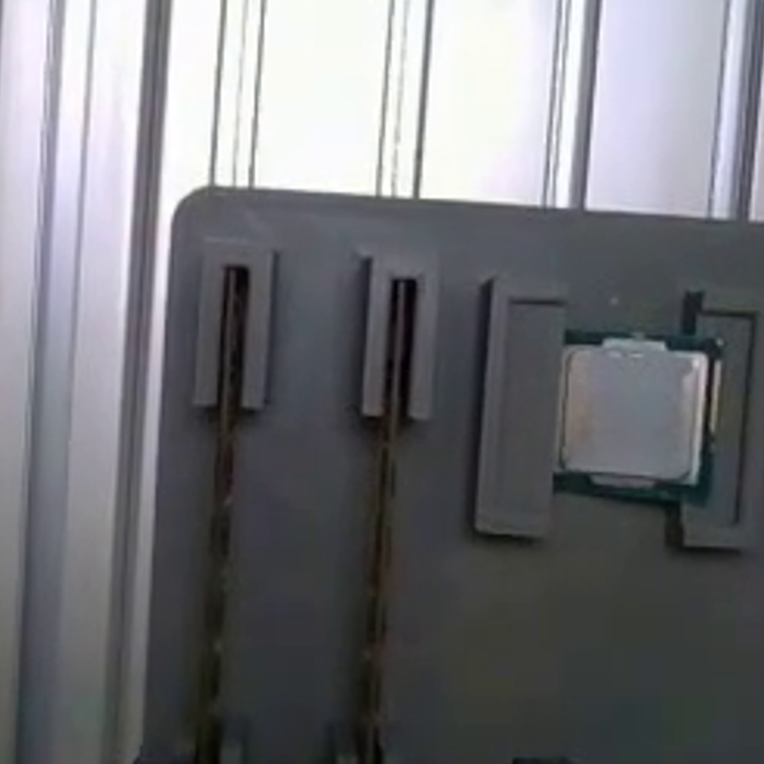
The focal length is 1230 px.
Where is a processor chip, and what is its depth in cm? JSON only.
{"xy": [632, 389], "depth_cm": 27.3}
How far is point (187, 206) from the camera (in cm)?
27.9
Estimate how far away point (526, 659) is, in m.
0.285
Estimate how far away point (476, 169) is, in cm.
28.2
